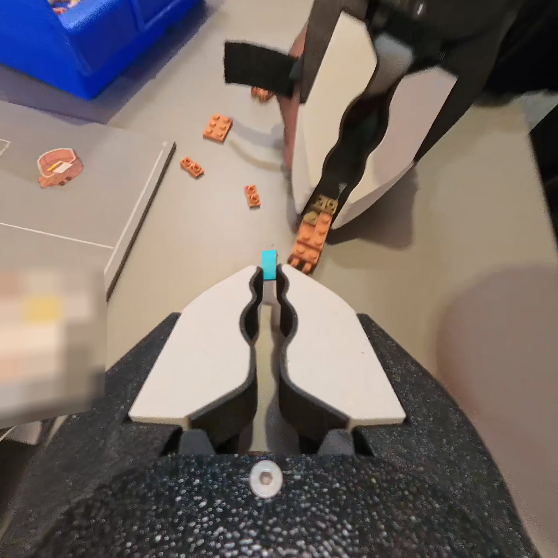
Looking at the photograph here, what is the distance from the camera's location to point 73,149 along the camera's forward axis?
187 millimetres

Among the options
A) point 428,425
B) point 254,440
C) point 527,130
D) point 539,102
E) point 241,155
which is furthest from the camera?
point 539,102

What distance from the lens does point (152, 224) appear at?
176mm

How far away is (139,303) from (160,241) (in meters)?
0.042

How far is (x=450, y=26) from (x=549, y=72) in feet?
0.727

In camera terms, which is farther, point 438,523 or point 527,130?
point 527,130

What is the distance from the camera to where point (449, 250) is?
20.2cm

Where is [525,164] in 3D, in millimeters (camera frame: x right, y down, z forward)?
(213, -98, 252)

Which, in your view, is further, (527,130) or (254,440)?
(527,130)

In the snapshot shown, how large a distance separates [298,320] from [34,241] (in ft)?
0.546

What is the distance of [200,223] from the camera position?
0.595 feet

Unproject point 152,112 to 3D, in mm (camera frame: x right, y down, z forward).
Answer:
(-98, -127, 215)

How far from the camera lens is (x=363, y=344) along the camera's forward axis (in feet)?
0.271

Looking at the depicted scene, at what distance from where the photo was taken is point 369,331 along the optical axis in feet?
0.287

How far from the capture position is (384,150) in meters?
0.157

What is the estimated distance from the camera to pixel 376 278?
0.605 feet

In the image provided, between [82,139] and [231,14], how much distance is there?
207 millimetres

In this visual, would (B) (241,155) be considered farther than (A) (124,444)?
Yes

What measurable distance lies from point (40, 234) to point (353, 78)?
194mm

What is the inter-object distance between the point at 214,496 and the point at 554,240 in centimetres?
29.1

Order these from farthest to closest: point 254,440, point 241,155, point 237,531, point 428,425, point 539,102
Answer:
point 539,102 → point 241,155 → point 254,440 → point 428,425 → point 237,531

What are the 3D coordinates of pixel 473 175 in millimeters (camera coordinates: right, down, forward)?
(160, -85, 238)

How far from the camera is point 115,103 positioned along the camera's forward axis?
0.214 meters
